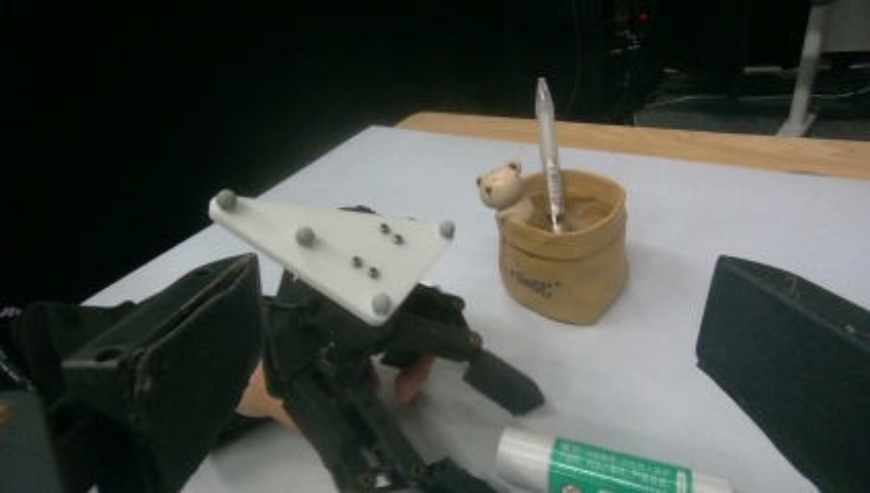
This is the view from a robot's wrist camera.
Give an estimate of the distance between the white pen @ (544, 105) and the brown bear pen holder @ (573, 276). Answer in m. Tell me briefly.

0.114 m or so.

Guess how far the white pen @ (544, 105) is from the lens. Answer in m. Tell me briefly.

About 0.292 m.

